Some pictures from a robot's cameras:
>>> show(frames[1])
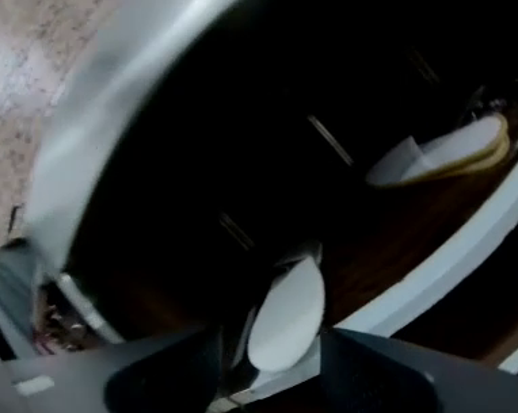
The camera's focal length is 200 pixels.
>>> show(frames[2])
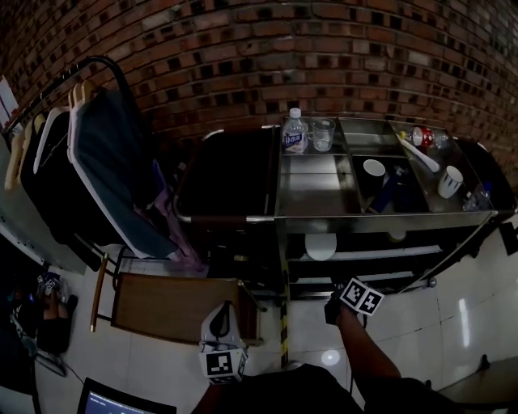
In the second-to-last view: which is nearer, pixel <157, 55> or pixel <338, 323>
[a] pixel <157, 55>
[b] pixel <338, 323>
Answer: a
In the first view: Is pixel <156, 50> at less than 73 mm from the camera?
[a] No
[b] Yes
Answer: a
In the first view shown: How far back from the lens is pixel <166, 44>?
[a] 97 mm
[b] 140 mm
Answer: a
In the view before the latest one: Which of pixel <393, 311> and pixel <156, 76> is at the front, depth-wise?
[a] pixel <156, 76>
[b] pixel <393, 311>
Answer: a
